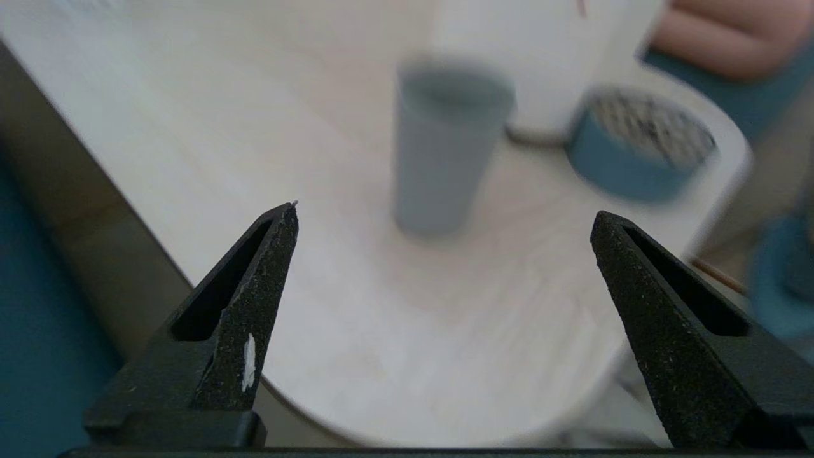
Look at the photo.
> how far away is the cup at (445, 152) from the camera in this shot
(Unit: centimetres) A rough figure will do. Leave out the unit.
26
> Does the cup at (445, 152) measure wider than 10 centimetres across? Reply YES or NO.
NO
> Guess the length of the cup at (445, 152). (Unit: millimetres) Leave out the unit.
122
